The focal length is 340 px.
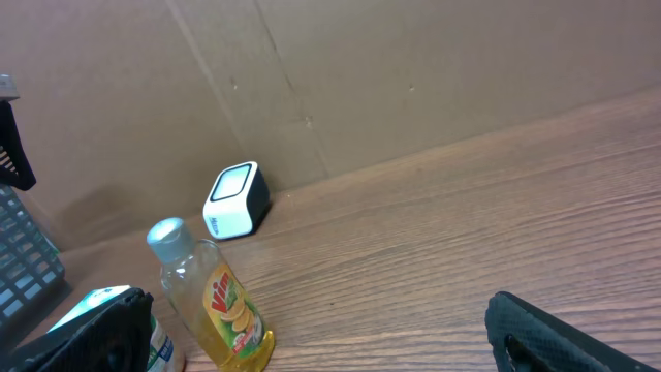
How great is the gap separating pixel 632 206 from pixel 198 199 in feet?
2.367

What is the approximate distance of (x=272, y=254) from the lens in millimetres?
491

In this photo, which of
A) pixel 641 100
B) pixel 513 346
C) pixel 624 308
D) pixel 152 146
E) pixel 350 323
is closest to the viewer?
pixel 513 346

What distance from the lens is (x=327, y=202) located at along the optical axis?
572mm

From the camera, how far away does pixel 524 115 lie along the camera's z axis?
0.553 m

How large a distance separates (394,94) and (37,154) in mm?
808

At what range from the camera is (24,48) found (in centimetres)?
64.5

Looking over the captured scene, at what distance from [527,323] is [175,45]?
2.194 ft

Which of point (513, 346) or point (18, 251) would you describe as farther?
point (18, 251)

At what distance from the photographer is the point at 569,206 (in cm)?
35.4

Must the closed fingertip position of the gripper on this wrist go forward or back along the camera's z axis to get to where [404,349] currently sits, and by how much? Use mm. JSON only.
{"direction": "forward", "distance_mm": 187}

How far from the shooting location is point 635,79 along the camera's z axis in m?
0.505

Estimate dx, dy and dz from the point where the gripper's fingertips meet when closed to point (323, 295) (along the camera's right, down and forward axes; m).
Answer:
(-0.004, 0.089, 0.281)

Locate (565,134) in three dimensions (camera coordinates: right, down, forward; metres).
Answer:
(0.344, -0.072, 0.479)

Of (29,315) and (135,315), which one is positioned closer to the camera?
(135,315)

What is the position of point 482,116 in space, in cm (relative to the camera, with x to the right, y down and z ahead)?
(26.3, -11.6, 56.4)

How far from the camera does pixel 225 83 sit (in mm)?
611

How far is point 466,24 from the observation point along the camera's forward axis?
0.507 m

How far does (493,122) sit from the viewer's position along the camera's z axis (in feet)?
1.859

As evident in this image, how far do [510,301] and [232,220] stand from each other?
52.0cm

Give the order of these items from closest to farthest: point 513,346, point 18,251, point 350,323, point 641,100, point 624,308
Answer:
point 513,346 → point 624,308 → point 350,323 → point 641,100 → point 18,251

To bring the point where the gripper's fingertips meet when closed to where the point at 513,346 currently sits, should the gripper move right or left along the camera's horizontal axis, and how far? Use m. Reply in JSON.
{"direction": "right", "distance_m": 0.046}

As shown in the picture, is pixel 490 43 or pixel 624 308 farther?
pixel 490 43

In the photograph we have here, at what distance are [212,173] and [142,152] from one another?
0.523 ft

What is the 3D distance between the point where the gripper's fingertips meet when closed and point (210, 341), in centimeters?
24.6

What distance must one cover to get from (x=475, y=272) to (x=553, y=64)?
0.388 metres

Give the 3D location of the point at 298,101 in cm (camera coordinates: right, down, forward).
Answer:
(-5.2, -14.9, 60.4)
